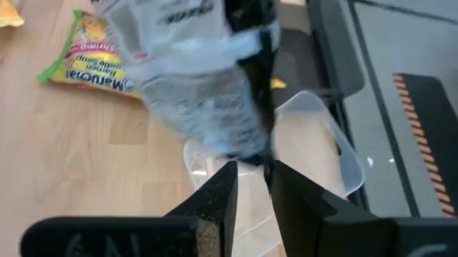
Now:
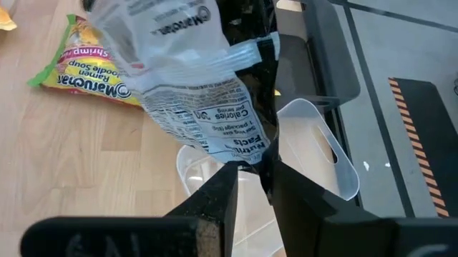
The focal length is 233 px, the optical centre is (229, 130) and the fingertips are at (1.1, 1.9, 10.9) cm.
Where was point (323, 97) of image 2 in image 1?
[327, 91]
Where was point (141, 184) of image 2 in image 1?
[148, 177]
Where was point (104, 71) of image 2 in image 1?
[110, 66]
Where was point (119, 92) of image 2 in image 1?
[126, 86]
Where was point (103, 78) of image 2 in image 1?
[110, 73]
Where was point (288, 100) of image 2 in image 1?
[293, 93]
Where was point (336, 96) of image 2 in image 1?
[340, 90]
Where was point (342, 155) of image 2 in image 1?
[347, 147]
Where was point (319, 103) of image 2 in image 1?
[324, 96]
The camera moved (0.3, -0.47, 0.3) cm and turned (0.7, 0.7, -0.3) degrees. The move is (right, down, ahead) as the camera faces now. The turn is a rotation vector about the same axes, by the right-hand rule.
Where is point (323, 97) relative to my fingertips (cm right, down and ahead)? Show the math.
Same point in image 1: (327, 91)
Lens distortion: small
Corrected for the turn = (327, 91) rotated by (-0.7, -0.7, 0.3) degrees = (324, 95)
Shift in y = 95 − 97 = -2 px, too small to triangulate
Estimated depth ≈ 31.1 cm
Right of the camera ≈ 12.7 cm
Down from the camera ≈ -4.5 cm
From the fingertips = (right, down, depth) − fingertips = (12.7, -4.5, 31.1) − (1.1, 1.9, 10.9) = (11.6, -6.4, 20.2) cm
Would the fingertips close on that exact spot? no
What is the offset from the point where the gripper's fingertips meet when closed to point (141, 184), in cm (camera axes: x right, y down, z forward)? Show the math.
Same point in image 1: (148, 177)
Lens distortion: small
Corrected for the turn = (148, 177) rotated by (-0.7, -0.7, 0.3) degrees = (144, 180)
Shift in y = 180 − 184 = -4 px, too small to triangulate
Estimated depth ≈ 28.7 cm
Right of the camera = (x − centre x) × depth / focal length = (141 − 229) × 28.7 / 233 = -10.8 cm
Down from the camera = (y − centre y) × depth / focal length = (184 − 130) × 28.7 / 233 = 6.7 cm
From the fingertips = (right, down, depth) − fingertips = (-10.8, 6.7, 28.7) − (1.1, 1.9, 10.9) = (-11.9, 4.8, 17.8) cm
Would the fingertips close on that exact spot? no
